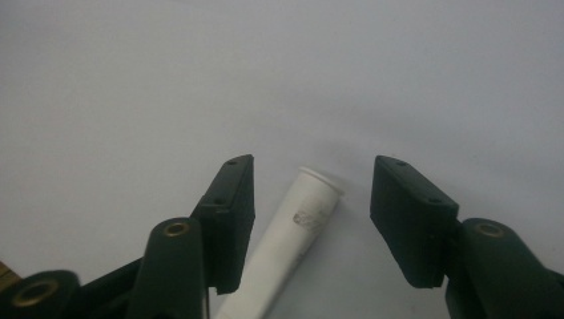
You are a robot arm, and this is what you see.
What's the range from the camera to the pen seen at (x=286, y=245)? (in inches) about 5.2 inches
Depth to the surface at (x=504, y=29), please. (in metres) about 0.171 metres
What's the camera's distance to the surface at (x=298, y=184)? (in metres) about 0.141 metres
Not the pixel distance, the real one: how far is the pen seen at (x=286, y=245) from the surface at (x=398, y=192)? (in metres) about 0.066 metres
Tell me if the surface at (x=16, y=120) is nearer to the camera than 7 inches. nope
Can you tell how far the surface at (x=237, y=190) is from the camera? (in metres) about 0.080 metres
